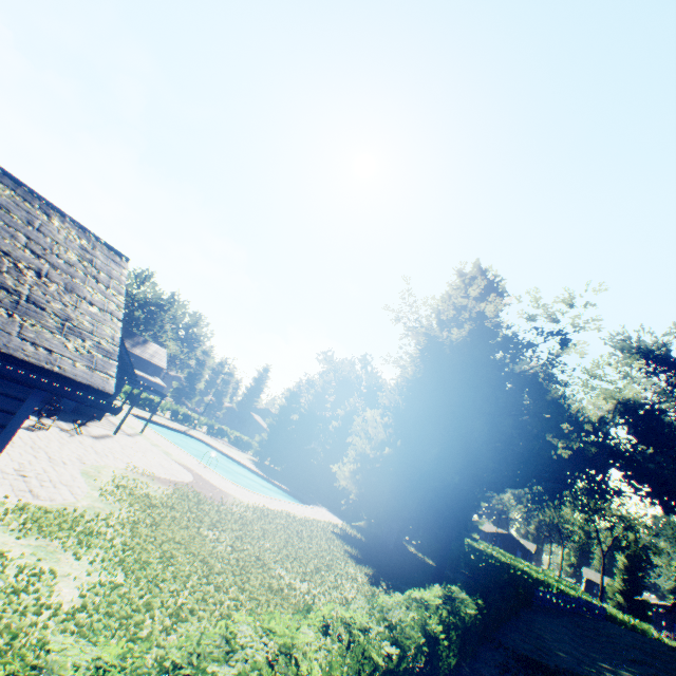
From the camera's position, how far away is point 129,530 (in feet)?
30.5

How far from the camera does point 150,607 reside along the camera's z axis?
255 inches

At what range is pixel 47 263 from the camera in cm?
499

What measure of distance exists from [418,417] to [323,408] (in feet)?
69.3

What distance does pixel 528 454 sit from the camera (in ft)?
137

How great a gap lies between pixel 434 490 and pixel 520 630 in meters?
8.00

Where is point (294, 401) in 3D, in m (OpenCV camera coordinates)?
(-6.17, 8.99, 47.56)

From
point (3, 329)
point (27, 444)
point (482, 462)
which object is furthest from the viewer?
point (482, 462)

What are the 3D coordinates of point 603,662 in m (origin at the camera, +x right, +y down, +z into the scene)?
(14.38, 17.58, 18.30)

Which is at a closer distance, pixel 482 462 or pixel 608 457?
pixel 482 462

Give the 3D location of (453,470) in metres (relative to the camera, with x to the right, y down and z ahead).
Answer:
(8.67, 9.94, 25.34)

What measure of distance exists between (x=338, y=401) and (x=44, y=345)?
6163 centimetres

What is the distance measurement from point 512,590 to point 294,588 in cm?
1543

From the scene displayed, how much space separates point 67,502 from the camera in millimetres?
9258

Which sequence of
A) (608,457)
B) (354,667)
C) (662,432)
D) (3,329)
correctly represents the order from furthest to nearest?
(608,457), (662,432), (354,667), (3,329)

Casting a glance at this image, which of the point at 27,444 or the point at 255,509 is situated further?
the point at 255,509

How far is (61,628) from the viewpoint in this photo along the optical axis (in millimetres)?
5137

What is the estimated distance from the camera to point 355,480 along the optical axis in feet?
86.1

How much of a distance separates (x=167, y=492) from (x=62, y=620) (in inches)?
361

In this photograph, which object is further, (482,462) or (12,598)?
(482,462)

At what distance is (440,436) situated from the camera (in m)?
25.0

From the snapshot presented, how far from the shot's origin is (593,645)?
2305 cm

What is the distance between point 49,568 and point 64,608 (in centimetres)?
119
